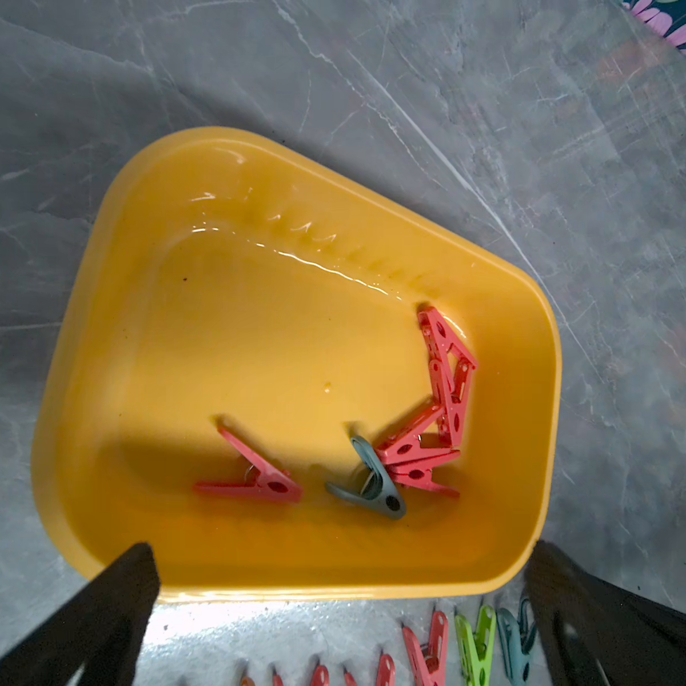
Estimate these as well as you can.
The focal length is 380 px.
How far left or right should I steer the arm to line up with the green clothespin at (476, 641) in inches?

right 3.5in

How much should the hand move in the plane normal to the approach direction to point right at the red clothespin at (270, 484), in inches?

left 1.7in, down 2.6in

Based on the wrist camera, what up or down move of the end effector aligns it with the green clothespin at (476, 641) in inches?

down 8.3in

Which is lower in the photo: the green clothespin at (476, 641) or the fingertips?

the green clothespin at (476, 641)

